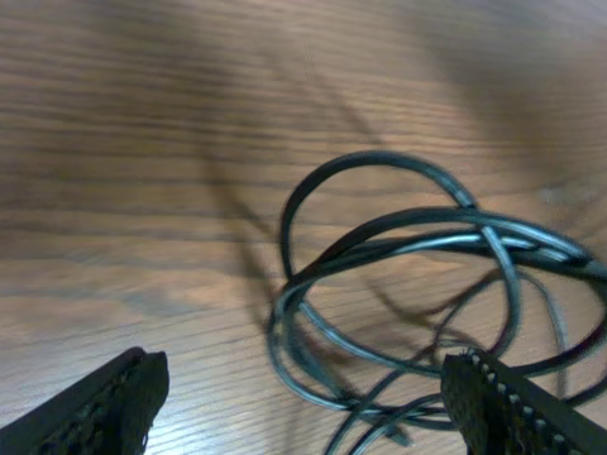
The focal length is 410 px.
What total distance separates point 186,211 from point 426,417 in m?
0.181

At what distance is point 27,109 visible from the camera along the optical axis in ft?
0.562

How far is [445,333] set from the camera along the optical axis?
0.872 feet

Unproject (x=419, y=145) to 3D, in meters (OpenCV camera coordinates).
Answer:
(0.077, -0.054, 0.272)

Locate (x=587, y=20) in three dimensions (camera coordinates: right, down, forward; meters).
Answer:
(0.277, -0.202, 0.394)

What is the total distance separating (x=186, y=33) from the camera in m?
0.206

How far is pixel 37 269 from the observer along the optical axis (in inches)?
6.57

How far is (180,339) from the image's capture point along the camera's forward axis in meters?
0.190

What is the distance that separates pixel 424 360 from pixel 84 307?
19.3 centimetres

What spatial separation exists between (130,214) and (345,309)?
124 mm

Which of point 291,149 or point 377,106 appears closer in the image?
point 291,149

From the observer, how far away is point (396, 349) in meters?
0.246

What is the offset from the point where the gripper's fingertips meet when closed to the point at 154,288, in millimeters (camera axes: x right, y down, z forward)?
(-68, -6, 92)

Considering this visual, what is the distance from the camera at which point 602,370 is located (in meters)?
0.343

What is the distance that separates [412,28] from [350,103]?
0.083 metres

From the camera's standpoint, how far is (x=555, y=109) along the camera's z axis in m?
0.352

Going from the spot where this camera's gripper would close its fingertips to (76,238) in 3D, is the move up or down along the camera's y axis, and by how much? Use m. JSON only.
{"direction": "up", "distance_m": 0.029}

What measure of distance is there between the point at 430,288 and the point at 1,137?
239mm

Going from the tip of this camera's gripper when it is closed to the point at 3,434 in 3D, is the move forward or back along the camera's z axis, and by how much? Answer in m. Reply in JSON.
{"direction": "back", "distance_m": 0.036}

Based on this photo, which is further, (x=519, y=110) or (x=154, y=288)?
(x=519, y=110)

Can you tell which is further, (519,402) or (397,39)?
(397,39)

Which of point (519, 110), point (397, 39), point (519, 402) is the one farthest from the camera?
point (519, 110)

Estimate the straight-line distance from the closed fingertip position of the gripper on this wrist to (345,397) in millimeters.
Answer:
143

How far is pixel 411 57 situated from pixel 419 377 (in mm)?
210

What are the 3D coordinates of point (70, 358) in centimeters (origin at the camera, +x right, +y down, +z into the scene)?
(-9.6, 5.4, 16.9)

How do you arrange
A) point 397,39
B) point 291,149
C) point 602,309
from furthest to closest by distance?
point 602,309
point 397,39
point 291,149

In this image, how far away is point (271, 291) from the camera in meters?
0.213
